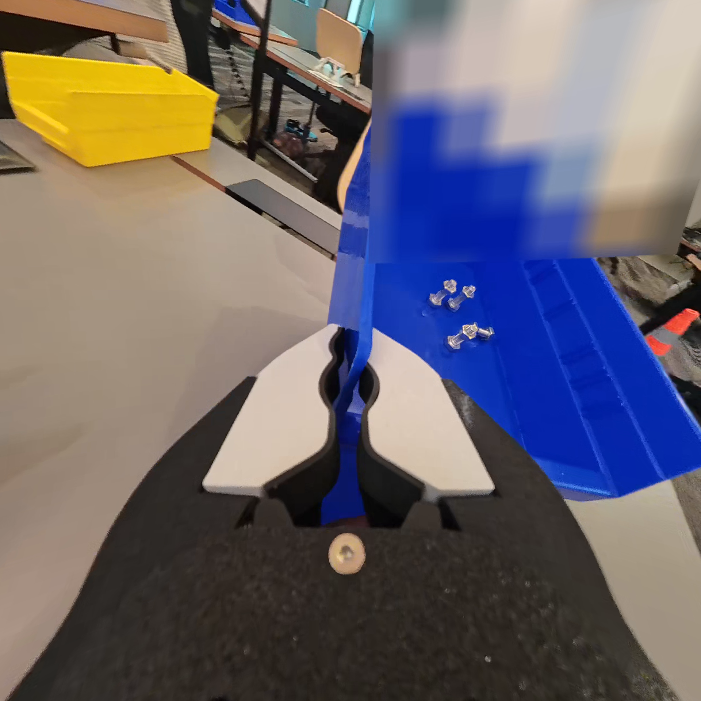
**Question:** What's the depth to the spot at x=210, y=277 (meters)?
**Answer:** 0.411 meters

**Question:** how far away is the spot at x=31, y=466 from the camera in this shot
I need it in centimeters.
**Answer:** 22.3 centimeters

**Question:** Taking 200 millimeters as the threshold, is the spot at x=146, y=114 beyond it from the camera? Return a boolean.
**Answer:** True

